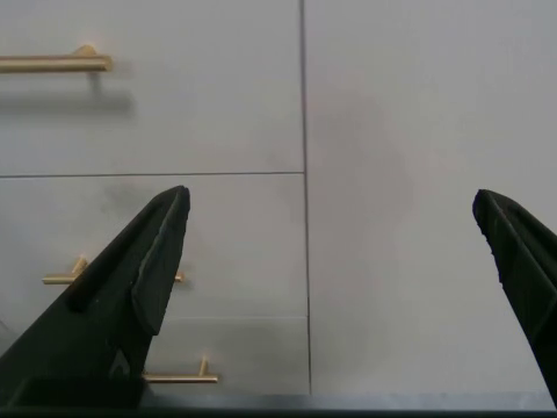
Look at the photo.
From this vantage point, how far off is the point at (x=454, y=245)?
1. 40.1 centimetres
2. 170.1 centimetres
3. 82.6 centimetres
1
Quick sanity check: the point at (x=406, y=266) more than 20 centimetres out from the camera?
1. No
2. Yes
2
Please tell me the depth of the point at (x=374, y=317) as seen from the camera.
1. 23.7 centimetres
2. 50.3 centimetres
2
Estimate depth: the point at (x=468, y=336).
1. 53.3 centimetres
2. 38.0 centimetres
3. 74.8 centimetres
1
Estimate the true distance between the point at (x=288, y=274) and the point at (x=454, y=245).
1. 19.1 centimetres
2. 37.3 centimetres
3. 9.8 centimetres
1
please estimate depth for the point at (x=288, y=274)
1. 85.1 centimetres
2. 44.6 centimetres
2
